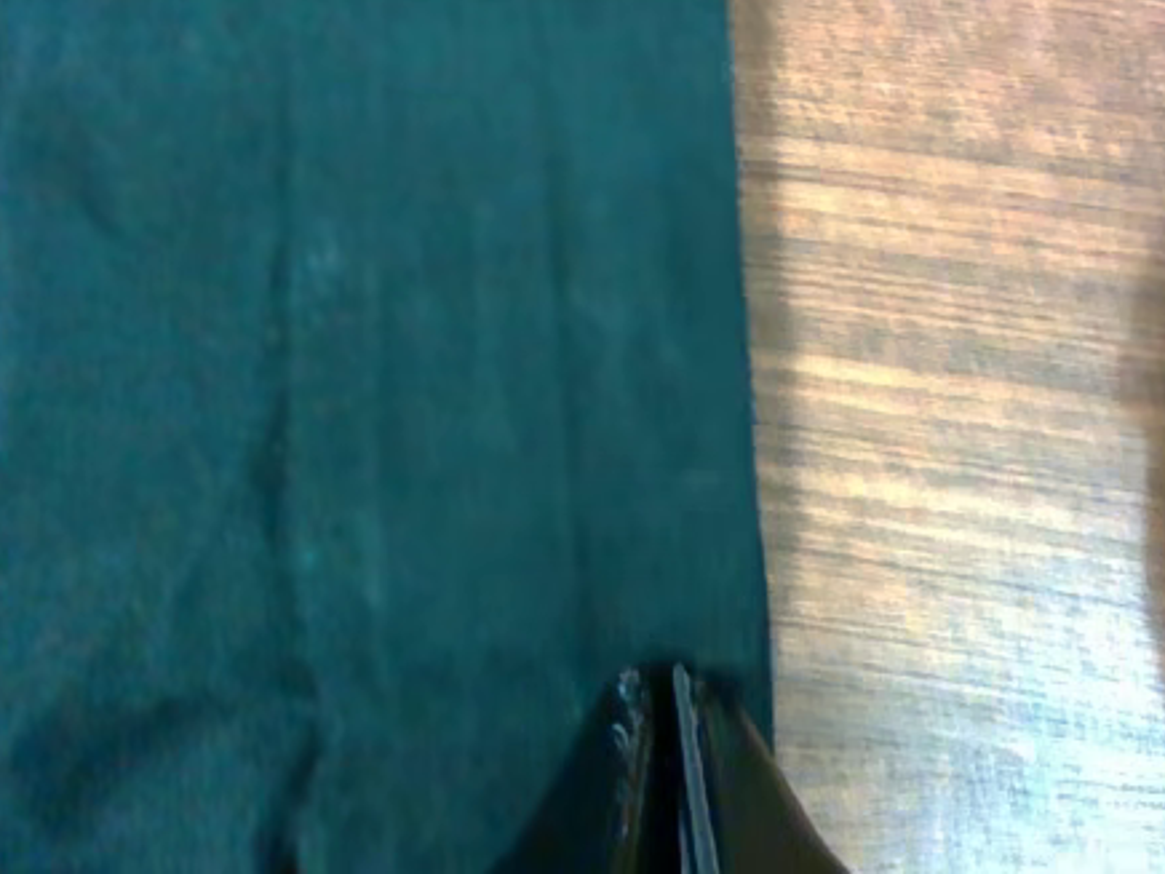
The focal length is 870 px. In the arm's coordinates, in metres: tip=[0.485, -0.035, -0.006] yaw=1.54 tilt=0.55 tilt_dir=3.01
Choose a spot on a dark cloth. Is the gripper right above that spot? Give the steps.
Dark cloth: at (297, 490)
Spot straight below the gripper: (679, 695)
Gap right in the image: about -0.046 m
Gap up in the image: about 0.024 m
Image right, in the arm's axes = (cos(yaw), sin(yaw)) = (cos(1.54), sin(1.54)) = (0.031, 1.000)
Image up, in the arm's axes = (-sin(yaw), cos(yaw)) = (-1.000, 0.031)
Move = gap right * image right + gap up * image up = -0.046 * (0.031, 1.000) + 0.024 * (-1.000, 0.031) = (-0.025, -0.045) m
Goal = tip + move = (0.485, -0.035) + (-0.025, -0.045) = (0.460, -0.080) m
Length of the move = sqrt((-0.025)^2 + (-0.045)^2) = 0.051 m
Lined up (within 0.02 m)? 0.051 >= 0.02, so no
